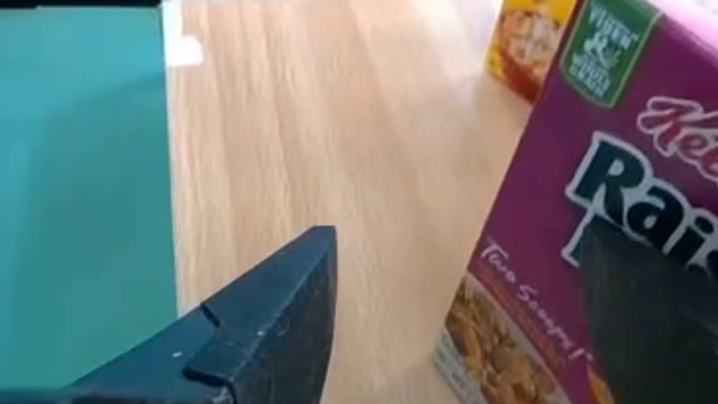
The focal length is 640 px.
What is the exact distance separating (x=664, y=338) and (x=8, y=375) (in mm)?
196

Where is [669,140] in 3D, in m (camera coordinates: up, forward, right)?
(0.009, 0.088, 0.044)

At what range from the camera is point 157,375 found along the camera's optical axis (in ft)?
0.212

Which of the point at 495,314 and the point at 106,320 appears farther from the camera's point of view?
the point at 106,320

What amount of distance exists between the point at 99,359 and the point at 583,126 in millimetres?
172

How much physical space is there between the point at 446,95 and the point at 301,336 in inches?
6.95

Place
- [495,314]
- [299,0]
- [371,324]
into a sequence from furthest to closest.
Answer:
[299,0] > [371,324] > [495,314]

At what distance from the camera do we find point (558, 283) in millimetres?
118

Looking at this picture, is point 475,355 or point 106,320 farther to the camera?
point 106,320

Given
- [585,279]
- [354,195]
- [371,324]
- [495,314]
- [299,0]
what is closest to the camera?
[585,279]

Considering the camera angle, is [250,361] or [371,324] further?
[371,324]

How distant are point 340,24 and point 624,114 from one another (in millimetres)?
196

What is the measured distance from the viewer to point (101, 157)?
0.866ft

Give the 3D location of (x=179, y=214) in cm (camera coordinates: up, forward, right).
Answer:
(-0.3, 20.3, -5.4)

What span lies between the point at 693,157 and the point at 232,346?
6.5 cm

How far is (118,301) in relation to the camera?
0.738 feet

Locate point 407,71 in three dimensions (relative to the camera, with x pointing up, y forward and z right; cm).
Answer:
(5.2, 25.5, 2.0)

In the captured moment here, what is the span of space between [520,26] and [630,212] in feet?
0.491

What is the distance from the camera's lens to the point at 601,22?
9.2 centimetres

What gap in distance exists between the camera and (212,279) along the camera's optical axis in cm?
18.8

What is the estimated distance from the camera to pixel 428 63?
25.9 centimetres

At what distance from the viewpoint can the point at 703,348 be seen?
2.71 inches

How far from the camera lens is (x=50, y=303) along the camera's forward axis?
0.732ft
